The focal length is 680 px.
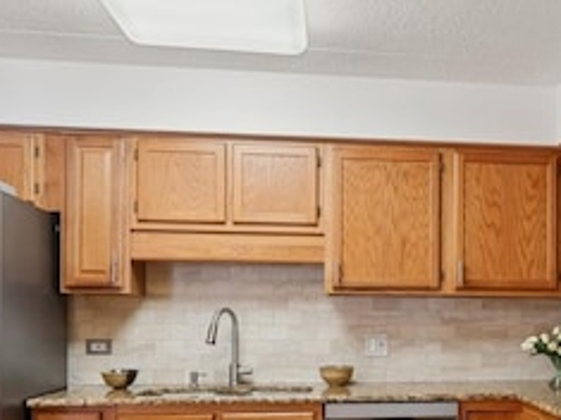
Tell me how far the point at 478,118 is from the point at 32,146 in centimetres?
222

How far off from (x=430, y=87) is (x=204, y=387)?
1.98 meters

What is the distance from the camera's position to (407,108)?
361cm

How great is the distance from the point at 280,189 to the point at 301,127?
34 cm

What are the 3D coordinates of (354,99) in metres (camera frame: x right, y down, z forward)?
(0.41, -0.56, 3.63)

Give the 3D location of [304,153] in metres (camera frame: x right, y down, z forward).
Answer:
(0.15, -0.27, 3.60)

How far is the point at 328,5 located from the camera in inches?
114

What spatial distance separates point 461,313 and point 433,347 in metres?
0.25

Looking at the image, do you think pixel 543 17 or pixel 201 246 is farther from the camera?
pixel 201 246

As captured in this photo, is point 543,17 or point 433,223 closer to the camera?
point 543,17

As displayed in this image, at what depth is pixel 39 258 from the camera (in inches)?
136

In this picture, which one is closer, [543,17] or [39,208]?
[543,17]

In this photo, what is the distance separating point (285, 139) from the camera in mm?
3622

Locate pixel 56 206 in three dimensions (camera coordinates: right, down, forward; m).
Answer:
(-1.05, 0.02, 3.65)

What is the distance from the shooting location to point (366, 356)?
3.67 m

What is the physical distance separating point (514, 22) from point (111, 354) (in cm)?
261

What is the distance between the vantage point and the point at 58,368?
11.9ft

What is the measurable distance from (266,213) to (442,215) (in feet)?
2.99

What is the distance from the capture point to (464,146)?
3557 mm

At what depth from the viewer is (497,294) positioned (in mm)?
3415

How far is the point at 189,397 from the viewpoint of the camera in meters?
3.19
